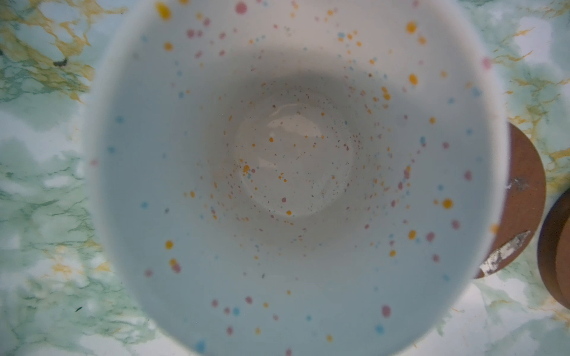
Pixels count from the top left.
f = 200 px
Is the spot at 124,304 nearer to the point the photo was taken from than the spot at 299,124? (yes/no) no
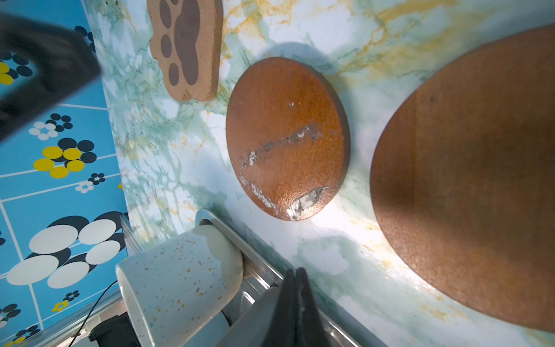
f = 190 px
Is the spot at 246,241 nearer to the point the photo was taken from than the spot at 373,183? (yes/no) no
